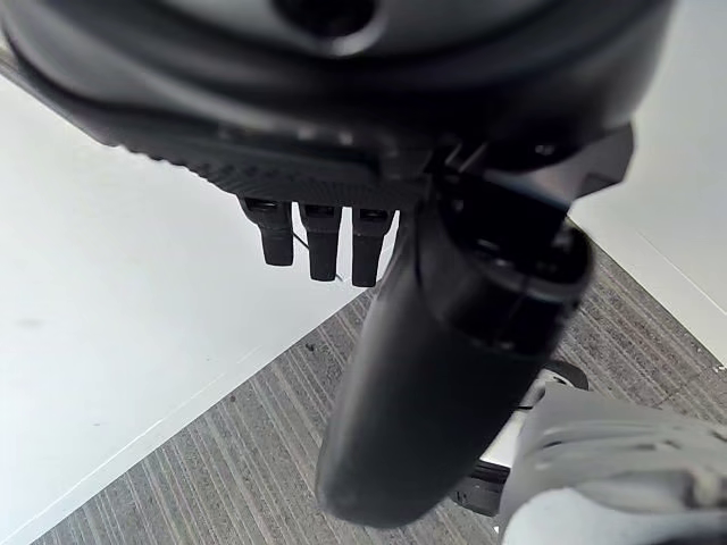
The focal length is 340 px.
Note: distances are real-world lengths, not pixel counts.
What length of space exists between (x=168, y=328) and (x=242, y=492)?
0.386 metres

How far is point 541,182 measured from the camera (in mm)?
53

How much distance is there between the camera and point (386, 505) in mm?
85

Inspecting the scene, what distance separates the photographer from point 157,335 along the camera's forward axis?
400mm

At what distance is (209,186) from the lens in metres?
0.282

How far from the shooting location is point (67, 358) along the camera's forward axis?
1.134 ft

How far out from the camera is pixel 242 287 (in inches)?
16.55

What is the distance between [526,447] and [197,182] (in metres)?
0.288

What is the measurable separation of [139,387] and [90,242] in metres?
0.286

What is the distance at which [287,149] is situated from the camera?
0.166 ft

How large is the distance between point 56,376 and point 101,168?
0.266 meters

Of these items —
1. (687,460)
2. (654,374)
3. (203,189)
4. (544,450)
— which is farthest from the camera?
(654,374)

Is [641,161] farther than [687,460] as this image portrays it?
Yes

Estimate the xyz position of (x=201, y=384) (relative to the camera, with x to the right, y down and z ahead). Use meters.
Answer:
(-0.292, 0.164, 0.572)

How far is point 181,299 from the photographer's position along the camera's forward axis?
1.227ft

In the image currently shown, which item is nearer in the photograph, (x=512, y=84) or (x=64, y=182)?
(x=512, y=84)

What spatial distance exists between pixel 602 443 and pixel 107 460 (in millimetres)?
753

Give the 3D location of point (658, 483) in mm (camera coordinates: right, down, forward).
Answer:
(88, 62, 107)

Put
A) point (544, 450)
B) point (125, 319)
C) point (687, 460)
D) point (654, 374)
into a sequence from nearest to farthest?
point (687, 460), point (544, 450), point (125, 319), point (654, 374)

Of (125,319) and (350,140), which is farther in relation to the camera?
(125,319)

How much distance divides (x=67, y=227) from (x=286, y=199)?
0.850ft

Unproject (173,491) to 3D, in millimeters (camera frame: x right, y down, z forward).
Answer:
(-382, 384, 644)

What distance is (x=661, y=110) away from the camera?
329mm
